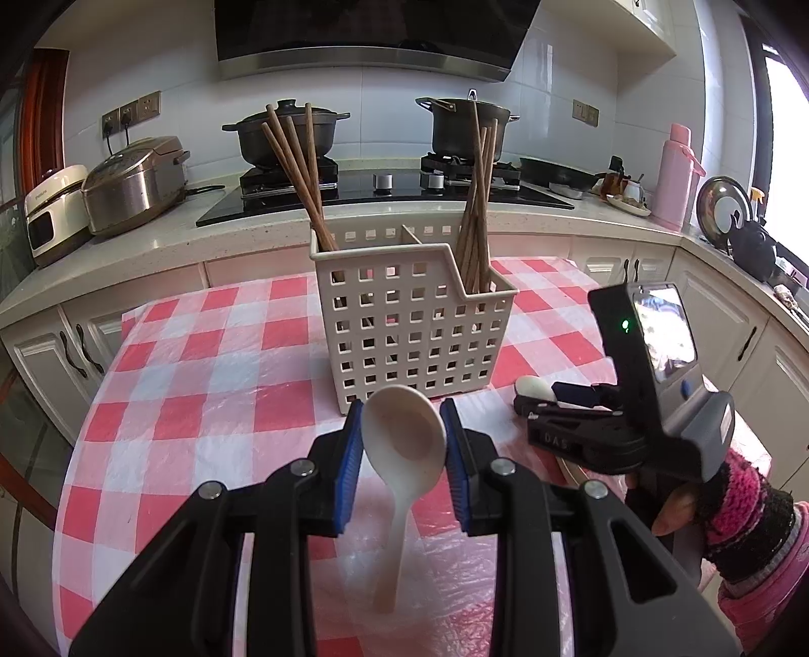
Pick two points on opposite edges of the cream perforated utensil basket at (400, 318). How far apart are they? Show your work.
True span ~ 15.4 cm
Edges: (404, 220), (436, 396)
Span in the image = sqrt((436 - 404)**2 + (396 - 220)**2) = 179 px
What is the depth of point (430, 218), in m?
0.26
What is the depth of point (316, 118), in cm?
51.6
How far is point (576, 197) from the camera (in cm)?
78.2
